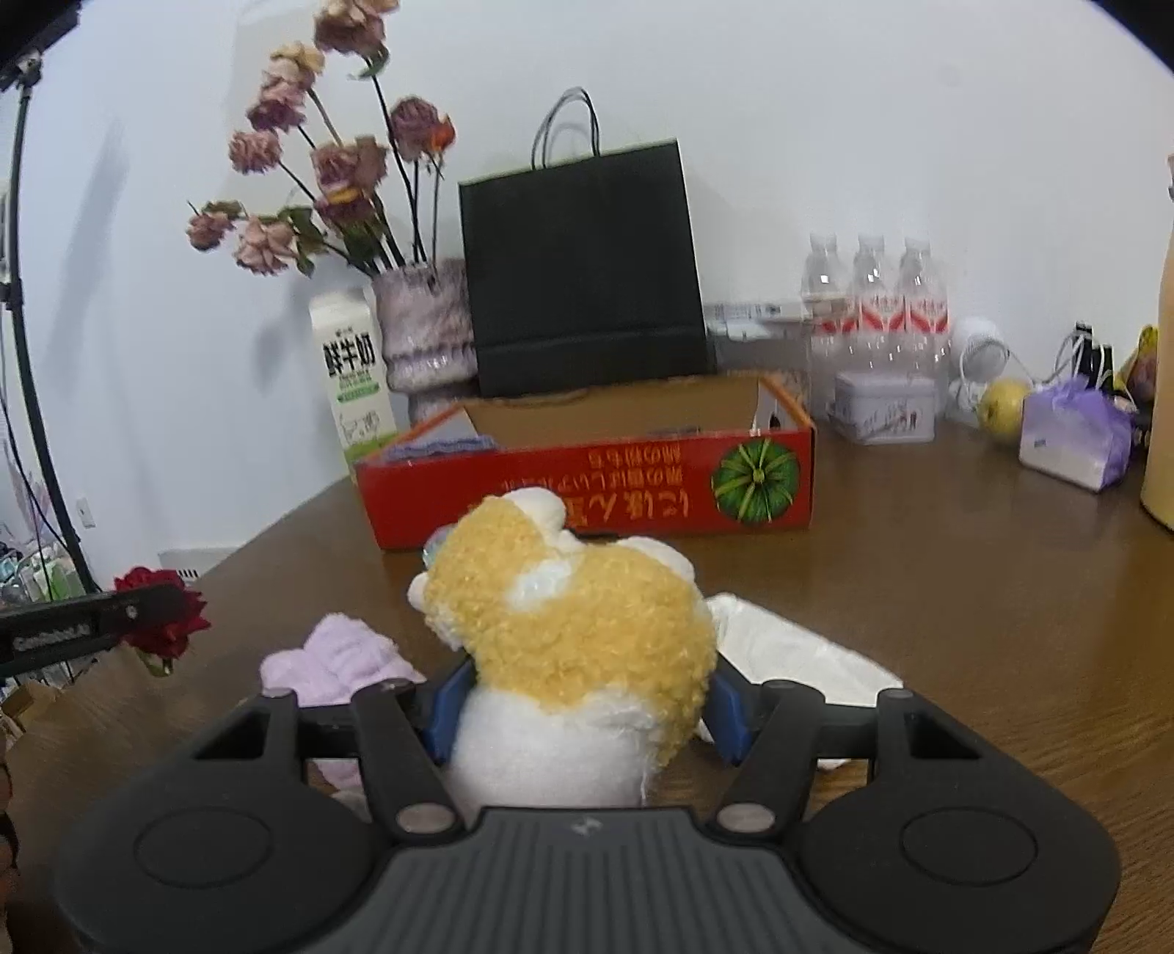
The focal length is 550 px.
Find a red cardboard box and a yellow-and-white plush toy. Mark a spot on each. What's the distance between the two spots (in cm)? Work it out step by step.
Red cardboard box: at (682, 455), depth: about 34.2 cm
Yellow-and-white plush toy: at (593, 643), depth: about 11.3 cm
Gap across the image: about 9.2 cm
Depth gap = 34.2 - 11.3 = 22.9 cm
Total distance = sqrt(gap across the image^2 + depth gap^2) = sqrt(9.2^2 + 22.9^2) = 24.7 cm
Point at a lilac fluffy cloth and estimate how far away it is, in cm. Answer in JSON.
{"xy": [344, 654], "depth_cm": 19.9}
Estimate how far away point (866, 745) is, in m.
0.081
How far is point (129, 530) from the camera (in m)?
1.001
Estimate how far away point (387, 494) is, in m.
0.388
